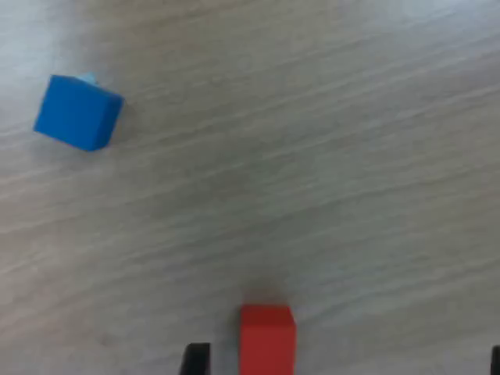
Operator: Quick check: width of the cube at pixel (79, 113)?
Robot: My estimate is 0.032 m.
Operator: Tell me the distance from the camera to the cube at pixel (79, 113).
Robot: Somewhere near 0.203 m.
